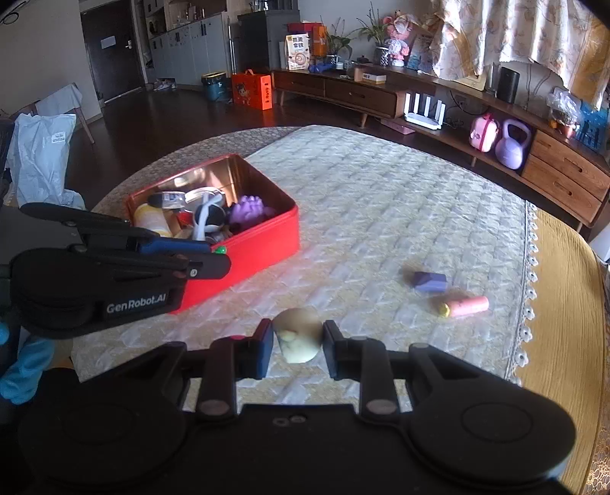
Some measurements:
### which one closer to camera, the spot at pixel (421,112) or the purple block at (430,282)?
The purple block at (430,282)

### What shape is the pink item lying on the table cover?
A cylinder

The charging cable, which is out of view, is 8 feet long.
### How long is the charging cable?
8 feet

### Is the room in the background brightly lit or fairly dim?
The room in the background is fairly dim.

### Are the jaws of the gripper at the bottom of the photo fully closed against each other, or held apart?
They are held apart, with a pale object between their tips.

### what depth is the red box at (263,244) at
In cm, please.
29.8 centimeters

